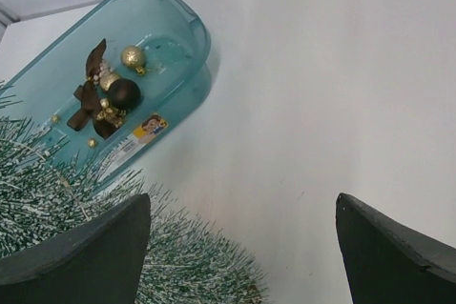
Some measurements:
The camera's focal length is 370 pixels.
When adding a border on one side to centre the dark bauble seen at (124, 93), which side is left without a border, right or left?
Right.

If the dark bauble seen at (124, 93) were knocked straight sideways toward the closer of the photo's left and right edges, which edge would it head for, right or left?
Left.

